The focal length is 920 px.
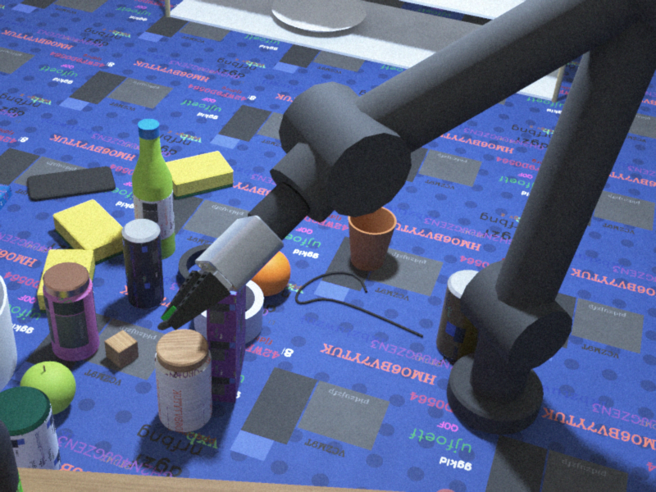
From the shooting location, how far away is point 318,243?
149.8 centimetres

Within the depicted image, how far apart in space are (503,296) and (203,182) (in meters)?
0.644

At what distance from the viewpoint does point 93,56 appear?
76.27 inches

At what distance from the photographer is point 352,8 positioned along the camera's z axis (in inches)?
84.94

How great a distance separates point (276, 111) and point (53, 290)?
0.754 meters

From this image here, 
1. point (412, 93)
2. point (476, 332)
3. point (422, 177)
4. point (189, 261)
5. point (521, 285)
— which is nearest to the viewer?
point (412, 93)

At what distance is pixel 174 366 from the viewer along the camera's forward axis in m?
1.102

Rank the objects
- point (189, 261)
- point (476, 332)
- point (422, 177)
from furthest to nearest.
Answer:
point (422, 177) → point (189, 261) → point (476, 332)

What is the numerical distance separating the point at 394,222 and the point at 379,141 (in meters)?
0.557

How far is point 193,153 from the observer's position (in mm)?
1678

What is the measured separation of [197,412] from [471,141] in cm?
86.5

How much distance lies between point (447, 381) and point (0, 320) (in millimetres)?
602

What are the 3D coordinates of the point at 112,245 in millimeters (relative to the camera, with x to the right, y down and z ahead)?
(-334, -1, 1421)

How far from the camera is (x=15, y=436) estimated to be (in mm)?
1029

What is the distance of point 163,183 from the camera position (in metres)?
1.358

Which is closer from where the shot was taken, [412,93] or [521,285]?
[412,93]

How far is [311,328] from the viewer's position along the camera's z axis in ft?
4.410

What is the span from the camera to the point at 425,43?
2077 mm

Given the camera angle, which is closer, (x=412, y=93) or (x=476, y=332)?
(x=412, y=93)

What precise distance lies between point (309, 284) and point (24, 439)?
1.707 feet

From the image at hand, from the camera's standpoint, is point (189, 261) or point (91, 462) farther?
point (189, 261)

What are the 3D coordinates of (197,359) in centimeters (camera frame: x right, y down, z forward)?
(-15.8, 13.7, 110.8)

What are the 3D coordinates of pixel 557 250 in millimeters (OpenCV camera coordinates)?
(264, 5, 1056)
